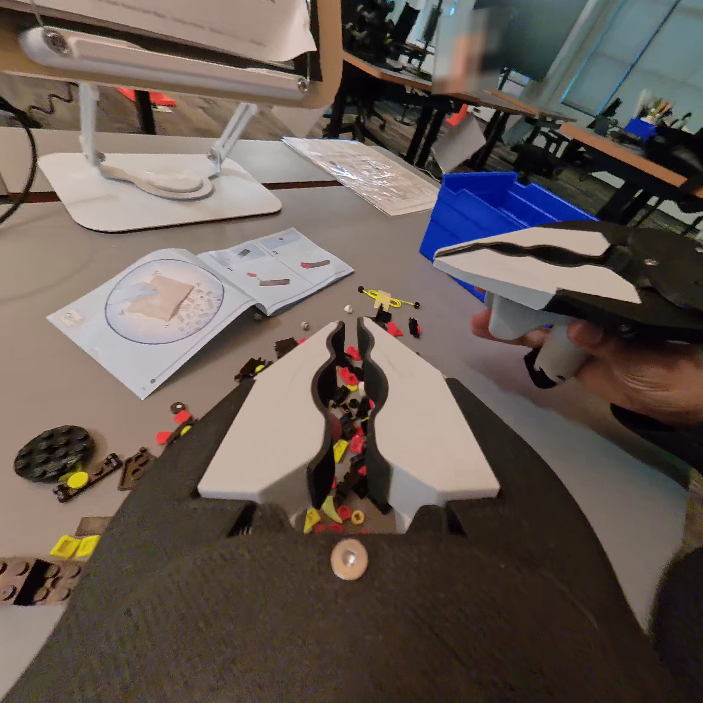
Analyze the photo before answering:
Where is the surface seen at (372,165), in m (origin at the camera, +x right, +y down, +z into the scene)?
(0.045, -0.384, 0.634)

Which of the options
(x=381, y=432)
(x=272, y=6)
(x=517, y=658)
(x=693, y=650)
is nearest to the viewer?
(x=517, y=658)

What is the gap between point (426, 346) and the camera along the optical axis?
12.54 inches

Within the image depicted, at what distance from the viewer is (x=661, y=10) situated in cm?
411.7

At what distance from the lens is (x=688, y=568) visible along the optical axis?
224 mm

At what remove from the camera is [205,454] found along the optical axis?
7.2 centimetres

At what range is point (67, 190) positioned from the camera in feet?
1.051

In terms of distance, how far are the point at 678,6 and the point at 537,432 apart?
287.03 inches

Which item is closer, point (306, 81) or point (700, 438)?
point (700, 438)

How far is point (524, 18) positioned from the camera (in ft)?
13.446

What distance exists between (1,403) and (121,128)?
2.595 meters

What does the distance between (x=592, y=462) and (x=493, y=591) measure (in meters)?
0.307

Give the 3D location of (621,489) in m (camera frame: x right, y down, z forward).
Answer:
(0.231, 0.117, 0.264)

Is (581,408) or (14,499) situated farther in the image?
(581,408)

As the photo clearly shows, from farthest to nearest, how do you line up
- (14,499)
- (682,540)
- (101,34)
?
(682,540) > (101,34) > (14,499)

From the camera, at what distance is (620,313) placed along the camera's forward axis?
5.78 inches

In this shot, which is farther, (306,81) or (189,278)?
(306,81)

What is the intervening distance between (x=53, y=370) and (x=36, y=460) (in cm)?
6.6

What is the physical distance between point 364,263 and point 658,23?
7.213m

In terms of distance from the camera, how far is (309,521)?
7.09 inches

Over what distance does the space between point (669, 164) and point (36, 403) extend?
1857mm

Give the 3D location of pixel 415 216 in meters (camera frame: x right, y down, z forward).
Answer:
(0.112, -0.232, 0.529)

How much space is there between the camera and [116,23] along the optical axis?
8.31 inches
